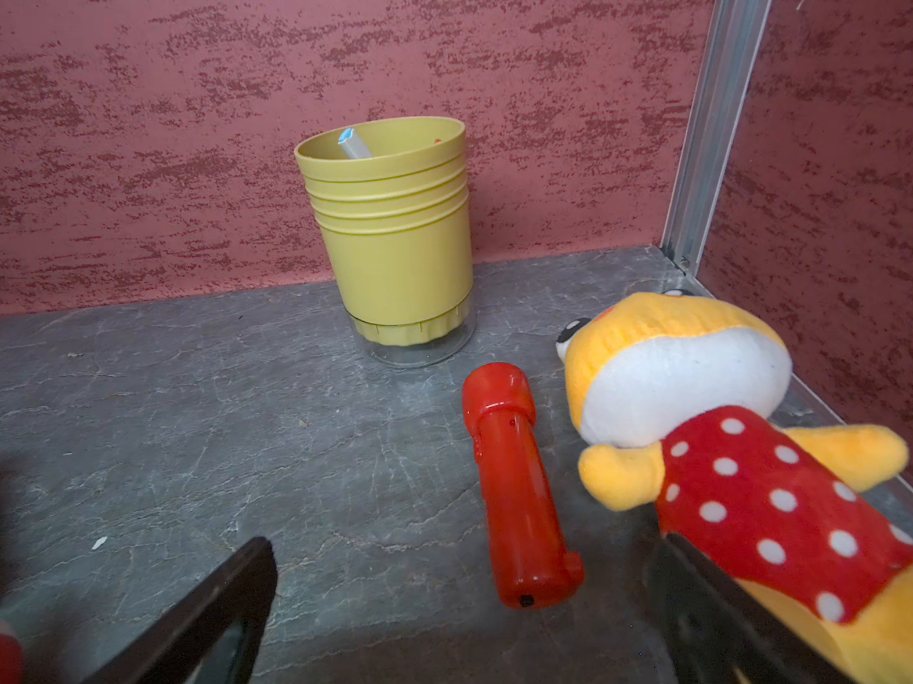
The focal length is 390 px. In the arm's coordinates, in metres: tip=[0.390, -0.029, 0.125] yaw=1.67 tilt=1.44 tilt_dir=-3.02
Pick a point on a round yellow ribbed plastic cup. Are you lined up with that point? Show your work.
Round yellow ribbed plastic cup: pixel (397, 242)
Spot straight below the gripper: below the image
Offset right in the image: about -0.042 m
Offset up in the image: about 0.192 m
Image right, in the arm's axes = (cos(yaw), sin(yaw)) = (cos(1.67), sin(1.67)) = (-0.099, 0.995)
Image up, in the arm's axes = (-sin(yaw), cos(yaw)) = (-0.995, -0.099)
Move = offset right * image right + offset up * image up = -0.042 * (-0.099, 0.995) + 0.192 * (-0.995, -0.099) = (-0.187, -0.061) m
Goal = tip + move = (0.390, -0.029) + (-0.187, -0.061) = (0.203, -0.090) m
Length of the move = sqrt((-0.187)^2 + (-0.061)^2) = 0.197 m
Lined up (within 0.02 m)? 0.197 >= 0.02, so no
